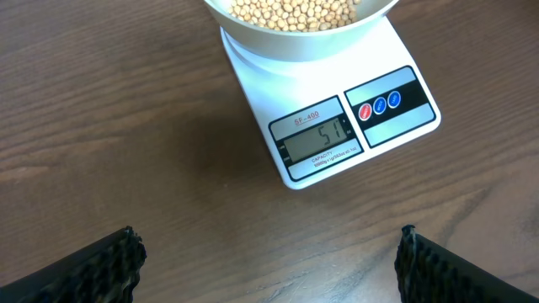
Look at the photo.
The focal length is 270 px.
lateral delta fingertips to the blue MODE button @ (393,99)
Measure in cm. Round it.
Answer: 11 centimeters to the right
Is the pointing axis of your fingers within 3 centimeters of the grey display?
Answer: No
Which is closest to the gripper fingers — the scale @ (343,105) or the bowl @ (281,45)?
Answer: The bowl
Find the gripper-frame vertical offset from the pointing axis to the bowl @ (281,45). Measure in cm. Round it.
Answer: 6 centimeters up
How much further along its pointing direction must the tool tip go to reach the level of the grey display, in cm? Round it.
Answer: 15 centimeters
